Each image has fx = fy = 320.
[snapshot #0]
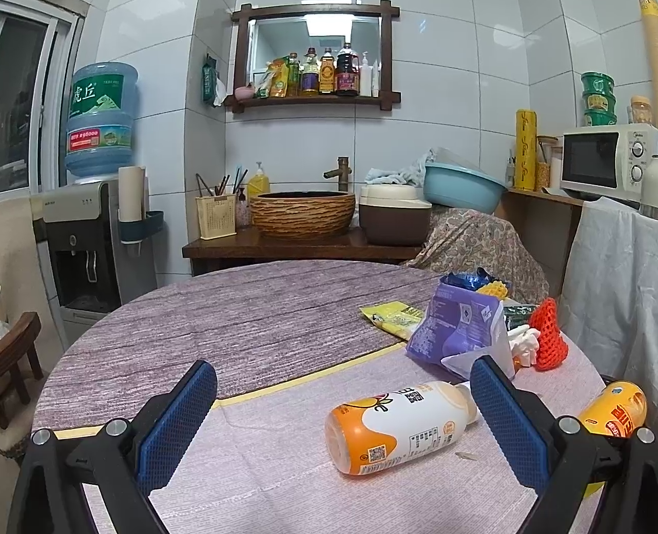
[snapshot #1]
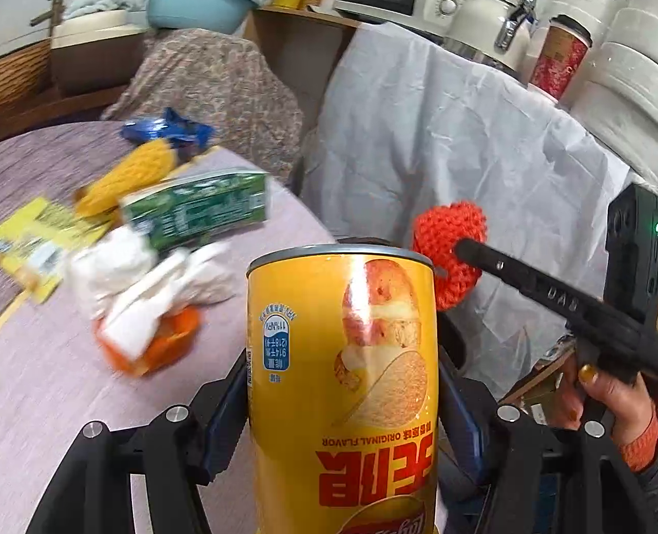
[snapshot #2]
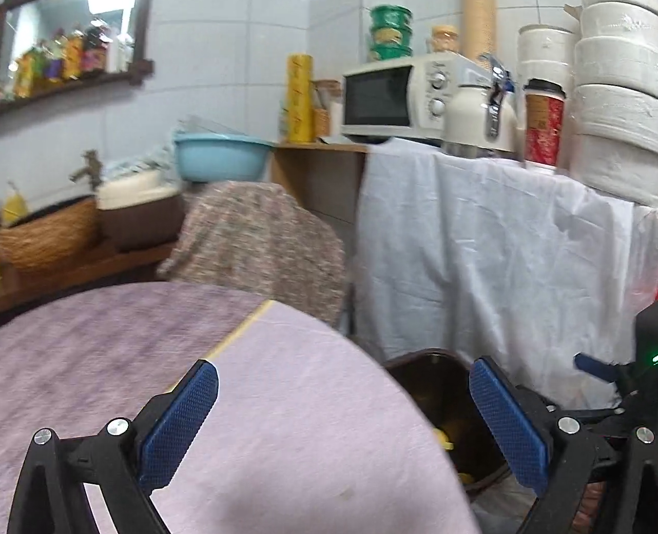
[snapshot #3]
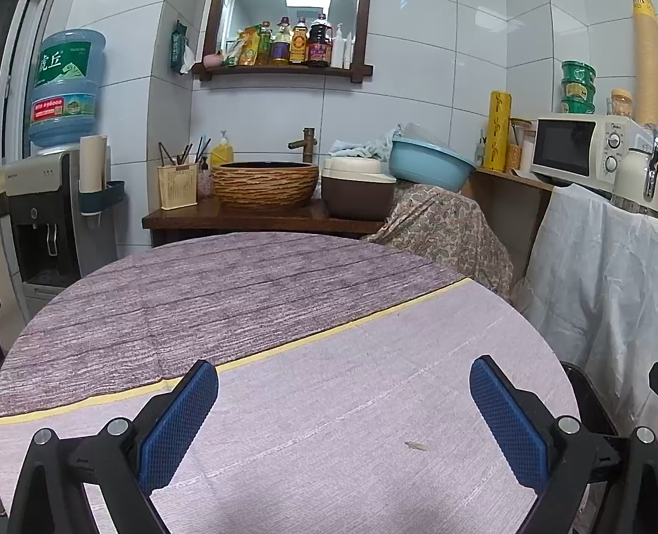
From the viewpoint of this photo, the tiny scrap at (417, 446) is 22.8 cm away.
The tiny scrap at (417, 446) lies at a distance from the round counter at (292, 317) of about 23.8 cm.
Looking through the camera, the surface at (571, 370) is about 52.8 cm away.
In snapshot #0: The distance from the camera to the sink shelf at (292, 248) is 96.8 cm.
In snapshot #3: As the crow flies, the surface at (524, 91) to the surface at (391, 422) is 148.4 cm.
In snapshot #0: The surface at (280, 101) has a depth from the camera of 119.7 cm.
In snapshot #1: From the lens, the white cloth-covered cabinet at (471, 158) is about 48.2 cm away.
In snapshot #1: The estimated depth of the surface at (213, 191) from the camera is 22.1 cm.
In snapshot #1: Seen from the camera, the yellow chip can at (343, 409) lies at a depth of 7.4 cm.
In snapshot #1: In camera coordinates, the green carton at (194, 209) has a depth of 21.4 cm.
